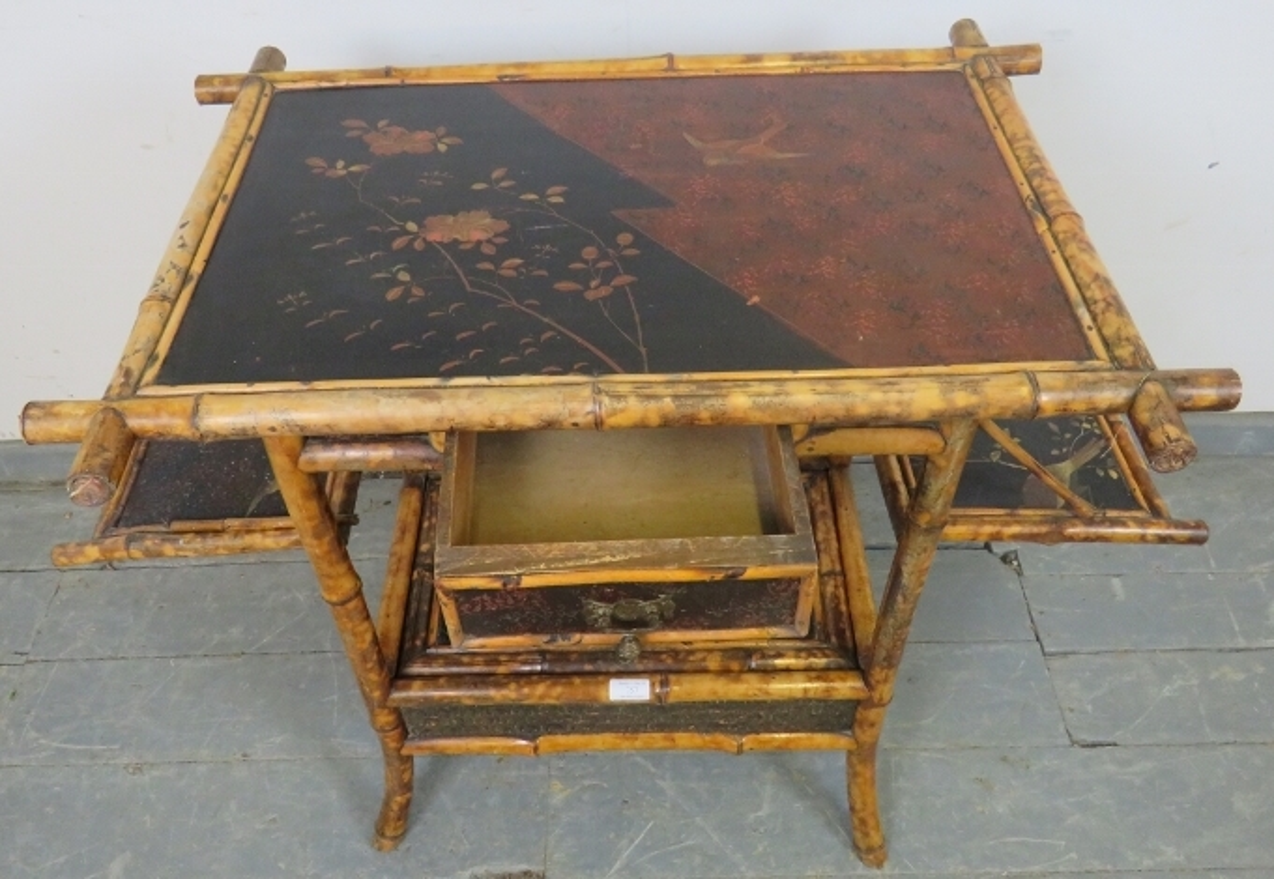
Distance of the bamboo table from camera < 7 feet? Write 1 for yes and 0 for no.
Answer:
1
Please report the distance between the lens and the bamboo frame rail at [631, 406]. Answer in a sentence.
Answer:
The depth is 3.5 feet.
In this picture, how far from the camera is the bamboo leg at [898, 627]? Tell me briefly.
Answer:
Depth: 4.1 feet.
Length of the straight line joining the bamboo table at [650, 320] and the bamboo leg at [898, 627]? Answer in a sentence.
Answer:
That's roughly 1.1 feet.
